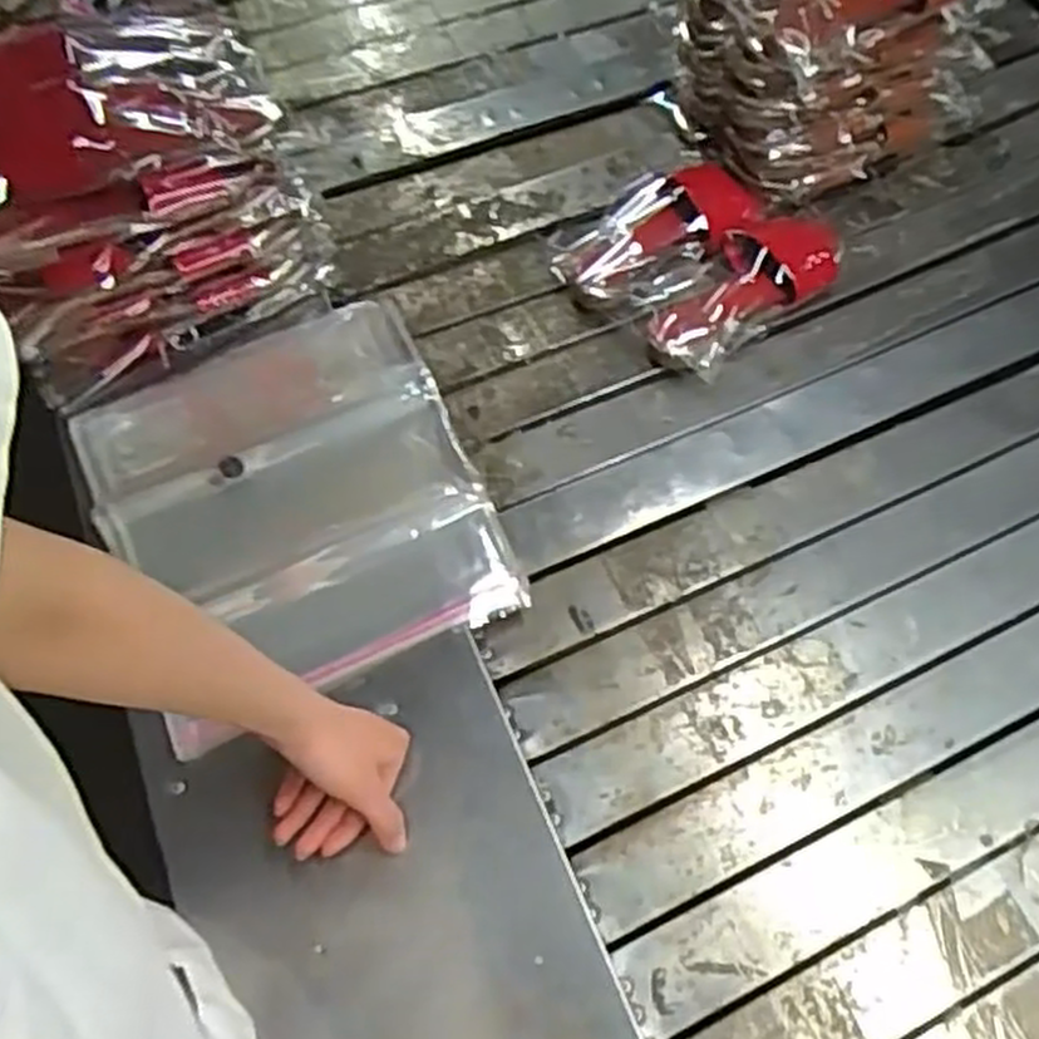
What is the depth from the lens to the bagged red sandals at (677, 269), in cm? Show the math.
Edges: (652, 357), (824, 221)
Actual size across the view ~ 20.3 cm
Apparent size = sqrt((824 - 652)**2 + (357 - 221)**2) = 219 px
Focal length ~ 970 px
Distance = focal length * actual size / apparent size = 970 * 20.3 / 219 = 89.9 cm
